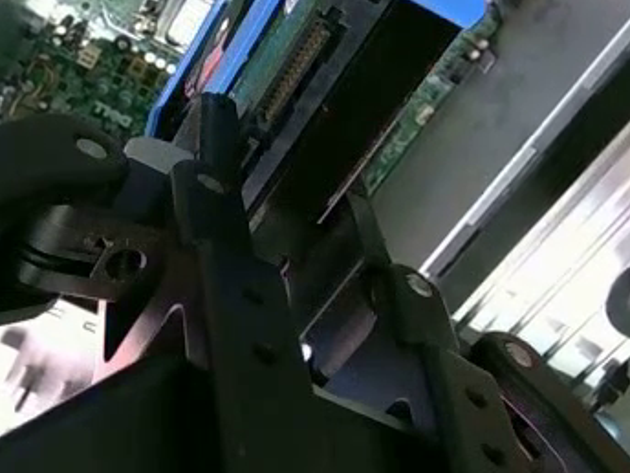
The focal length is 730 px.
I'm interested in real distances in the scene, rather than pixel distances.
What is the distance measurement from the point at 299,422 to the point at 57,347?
548 millimetres

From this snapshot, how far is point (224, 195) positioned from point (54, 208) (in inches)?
1.05

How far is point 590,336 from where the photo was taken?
24.03 inches

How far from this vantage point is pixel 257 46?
15.2cm

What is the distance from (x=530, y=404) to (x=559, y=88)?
27.5cm

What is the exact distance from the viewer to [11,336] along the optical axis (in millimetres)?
567

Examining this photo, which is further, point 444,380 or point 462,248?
point 462,248

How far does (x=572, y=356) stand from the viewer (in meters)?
0.620

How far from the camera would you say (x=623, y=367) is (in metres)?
0.631

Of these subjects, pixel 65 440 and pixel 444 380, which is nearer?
pixel 65 440

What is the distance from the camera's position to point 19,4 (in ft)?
1.226

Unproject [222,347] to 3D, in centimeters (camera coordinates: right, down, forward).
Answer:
(-1.0, 1.2, 8.1)

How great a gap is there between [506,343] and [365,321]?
24 millimetres

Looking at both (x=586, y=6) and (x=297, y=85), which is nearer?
(x=297, y=85)

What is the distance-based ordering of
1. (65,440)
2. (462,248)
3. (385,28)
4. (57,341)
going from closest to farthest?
1. (65,440)
2. (385,28)
3. (462,248)
4. (57,341)

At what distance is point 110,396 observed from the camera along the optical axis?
7.6 cm

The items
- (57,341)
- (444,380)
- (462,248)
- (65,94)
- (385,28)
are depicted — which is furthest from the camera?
(57,341)

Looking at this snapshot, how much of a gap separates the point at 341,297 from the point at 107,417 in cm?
6.4

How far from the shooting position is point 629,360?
2.095 ft

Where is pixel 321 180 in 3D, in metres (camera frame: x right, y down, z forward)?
(0.001, -0.011, 0.140)

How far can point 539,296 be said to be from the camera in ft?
1.921

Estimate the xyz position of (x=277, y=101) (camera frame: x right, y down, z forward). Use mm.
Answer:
(-7, -26, 139)

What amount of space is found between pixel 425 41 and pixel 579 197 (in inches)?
17.38
